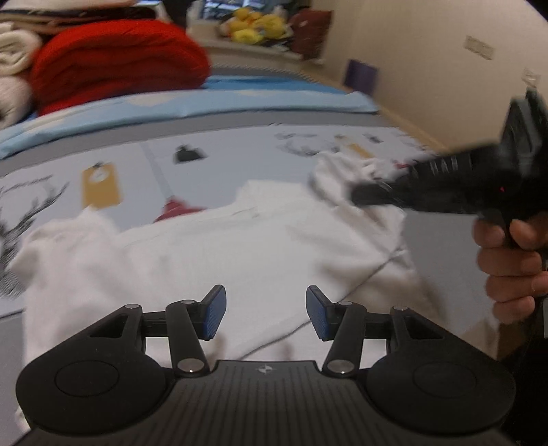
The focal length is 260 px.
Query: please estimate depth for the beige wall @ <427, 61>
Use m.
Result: Measured from the camera, the beige wall @ <427, 61> is 1.002 meters away.
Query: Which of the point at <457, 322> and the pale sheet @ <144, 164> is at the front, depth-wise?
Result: For the point at <457, 322> versus the pale sheet @ <144, 164>, closer to the camera is the point at <457, 322>.
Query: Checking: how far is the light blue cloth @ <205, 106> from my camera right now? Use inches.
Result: From where the picture was taken, the light blue cloth @ <205, 106> is about 23.4 inches away.
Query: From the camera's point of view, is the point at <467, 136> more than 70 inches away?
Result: no
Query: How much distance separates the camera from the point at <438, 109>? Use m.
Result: Seen from the camera, the point at <438, 109> lies at a depth of 1.086 meters.
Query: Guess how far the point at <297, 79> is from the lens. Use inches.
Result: The camera sees the point at <297, 79> at a depth of 51.1 inches.
